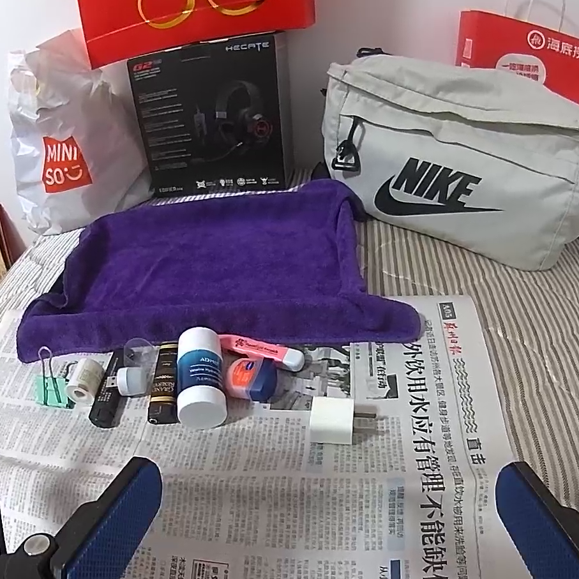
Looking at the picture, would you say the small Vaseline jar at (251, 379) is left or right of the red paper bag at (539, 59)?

left

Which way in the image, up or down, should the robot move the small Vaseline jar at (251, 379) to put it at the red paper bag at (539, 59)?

up

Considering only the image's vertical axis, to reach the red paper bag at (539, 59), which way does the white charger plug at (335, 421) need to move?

up

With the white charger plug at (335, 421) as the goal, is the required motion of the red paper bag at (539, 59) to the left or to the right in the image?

left

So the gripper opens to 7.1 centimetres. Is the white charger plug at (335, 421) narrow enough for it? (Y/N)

Y

